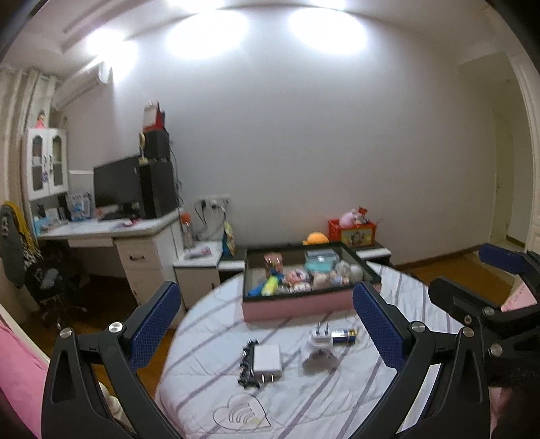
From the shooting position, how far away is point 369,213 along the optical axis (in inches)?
60.38

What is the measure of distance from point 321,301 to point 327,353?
125 millimetres

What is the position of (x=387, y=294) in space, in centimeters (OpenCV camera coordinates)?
(26.6, 15.7, 37.5)

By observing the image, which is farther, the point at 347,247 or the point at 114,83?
the point at 114,83

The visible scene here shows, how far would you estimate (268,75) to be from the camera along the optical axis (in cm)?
126.5

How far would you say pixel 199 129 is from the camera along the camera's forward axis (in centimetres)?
135.8

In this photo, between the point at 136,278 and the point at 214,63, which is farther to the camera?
the point at 214,63

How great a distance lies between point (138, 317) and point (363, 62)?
78.80 inches

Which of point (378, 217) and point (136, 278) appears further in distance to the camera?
point (378, 217)

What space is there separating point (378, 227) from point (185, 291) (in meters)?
1.568

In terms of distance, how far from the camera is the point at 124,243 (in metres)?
0.995

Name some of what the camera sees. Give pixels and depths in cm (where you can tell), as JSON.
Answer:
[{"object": "blue battery", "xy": [344, 334], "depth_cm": 28.0}, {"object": "striped cloth", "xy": [303, 398], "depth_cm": 18.8}, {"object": "black cable", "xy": [247, 364]}, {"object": "white plug adapter", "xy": [318, 347], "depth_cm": 23.6}]

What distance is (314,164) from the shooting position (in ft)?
4.717

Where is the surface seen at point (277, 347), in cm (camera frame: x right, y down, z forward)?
(1.9, 18.5, 26.7)

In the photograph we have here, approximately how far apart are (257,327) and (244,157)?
4.152 ft

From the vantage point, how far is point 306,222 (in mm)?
1541

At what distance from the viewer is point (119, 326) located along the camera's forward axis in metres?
0.061

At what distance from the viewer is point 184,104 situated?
130.6 centimetres
